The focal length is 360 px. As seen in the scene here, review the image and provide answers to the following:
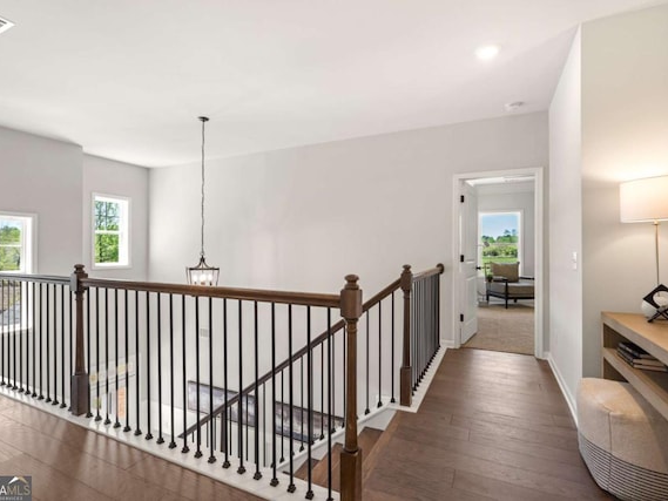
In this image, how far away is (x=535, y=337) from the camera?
393cm

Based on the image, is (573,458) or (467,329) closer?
(573,458)

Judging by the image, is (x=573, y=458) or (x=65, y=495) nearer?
(x=65, y=495)

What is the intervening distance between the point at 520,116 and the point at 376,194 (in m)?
1.80

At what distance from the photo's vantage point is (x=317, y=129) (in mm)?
4499

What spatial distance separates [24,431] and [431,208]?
4.10 m

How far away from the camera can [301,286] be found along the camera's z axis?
5220 millimetres

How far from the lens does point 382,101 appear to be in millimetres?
3633

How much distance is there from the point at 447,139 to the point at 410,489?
364 centimetres

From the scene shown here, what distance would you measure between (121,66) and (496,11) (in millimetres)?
2783

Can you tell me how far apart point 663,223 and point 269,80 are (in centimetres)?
304

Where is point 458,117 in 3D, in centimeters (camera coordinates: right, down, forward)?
(138, -148, 407)

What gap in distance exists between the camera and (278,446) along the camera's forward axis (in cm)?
583

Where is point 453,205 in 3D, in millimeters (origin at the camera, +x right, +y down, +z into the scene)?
(1388, -518, 4246)

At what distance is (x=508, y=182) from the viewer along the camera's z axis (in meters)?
7.70

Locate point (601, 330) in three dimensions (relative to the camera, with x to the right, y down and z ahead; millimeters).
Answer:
(1701, 508, 2330)

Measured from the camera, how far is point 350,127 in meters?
4.40

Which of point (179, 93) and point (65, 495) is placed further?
point (179, 93)

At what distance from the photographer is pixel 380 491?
1.84 metres

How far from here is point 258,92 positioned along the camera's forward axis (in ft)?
11.2

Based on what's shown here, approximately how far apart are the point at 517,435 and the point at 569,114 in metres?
2.32

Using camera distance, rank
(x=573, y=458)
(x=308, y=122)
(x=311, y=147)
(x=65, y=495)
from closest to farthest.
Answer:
(x=65, y=495) → (x=573, y=458) → (x=308, y=122) → (x=311, y=147)

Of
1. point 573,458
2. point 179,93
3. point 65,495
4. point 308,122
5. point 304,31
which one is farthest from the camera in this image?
point 308,122
